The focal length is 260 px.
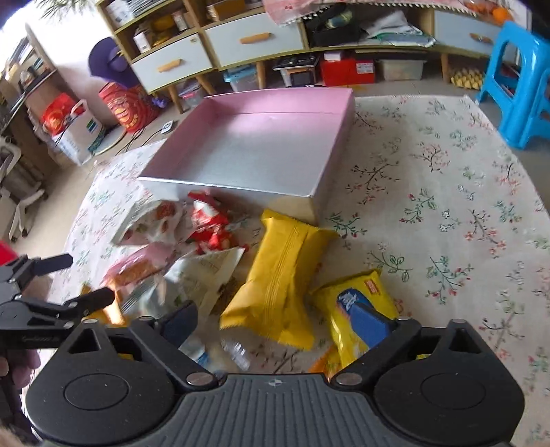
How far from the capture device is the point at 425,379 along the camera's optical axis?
1.96 inches

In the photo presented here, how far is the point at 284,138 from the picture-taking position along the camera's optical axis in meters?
0.329

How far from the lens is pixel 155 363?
0.064m

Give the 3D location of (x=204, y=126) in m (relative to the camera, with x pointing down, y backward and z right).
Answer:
(-0.199, -0.390, -0.122)

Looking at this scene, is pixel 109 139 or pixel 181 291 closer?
pixel 181 291

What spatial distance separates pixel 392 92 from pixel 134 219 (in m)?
1.046

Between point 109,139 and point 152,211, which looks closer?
point 152,211

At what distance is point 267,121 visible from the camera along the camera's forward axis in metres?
0.360

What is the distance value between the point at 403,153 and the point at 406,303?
0.609 ft

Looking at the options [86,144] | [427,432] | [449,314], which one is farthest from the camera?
[86,144]

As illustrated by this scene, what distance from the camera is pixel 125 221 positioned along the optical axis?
276 mm

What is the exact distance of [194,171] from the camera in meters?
0.346

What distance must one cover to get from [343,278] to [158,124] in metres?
1.364

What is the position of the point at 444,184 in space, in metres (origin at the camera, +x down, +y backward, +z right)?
(-0.066, -0.236, 0.189)

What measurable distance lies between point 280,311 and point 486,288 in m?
0.190

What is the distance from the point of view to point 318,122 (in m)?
0.329

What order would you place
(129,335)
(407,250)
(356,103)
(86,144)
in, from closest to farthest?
(129,335)
(407,250)
(356,103)
(86,144)

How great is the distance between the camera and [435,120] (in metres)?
0.289

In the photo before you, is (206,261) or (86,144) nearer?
(206,261)

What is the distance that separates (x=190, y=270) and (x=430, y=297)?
20.5 centimetres

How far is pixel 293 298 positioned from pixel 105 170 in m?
0.514

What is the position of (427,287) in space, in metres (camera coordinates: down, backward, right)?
(0.039, -0.192, 0.131)

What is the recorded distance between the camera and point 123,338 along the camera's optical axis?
0.074 metres
